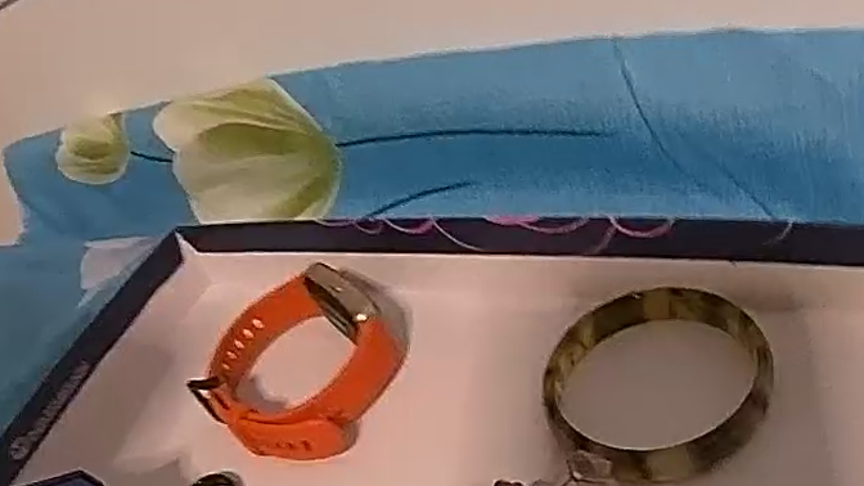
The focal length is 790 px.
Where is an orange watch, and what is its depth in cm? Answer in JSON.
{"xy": [320, 423], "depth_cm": 21.7}
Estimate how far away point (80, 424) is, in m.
0.260
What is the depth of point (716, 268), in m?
0.214
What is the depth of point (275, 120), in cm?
35.2
